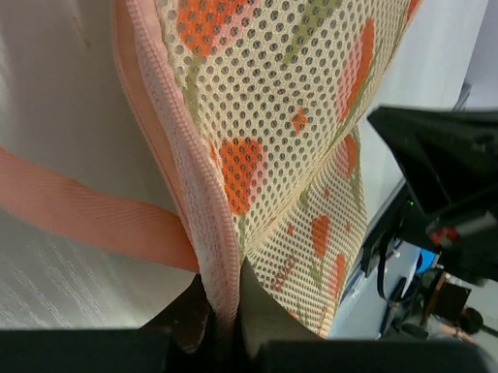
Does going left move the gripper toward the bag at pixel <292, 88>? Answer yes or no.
no
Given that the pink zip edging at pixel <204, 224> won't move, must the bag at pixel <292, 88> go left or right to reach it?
left
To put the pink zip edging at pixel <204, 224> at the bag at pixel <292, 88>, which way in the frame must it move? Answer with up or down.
up
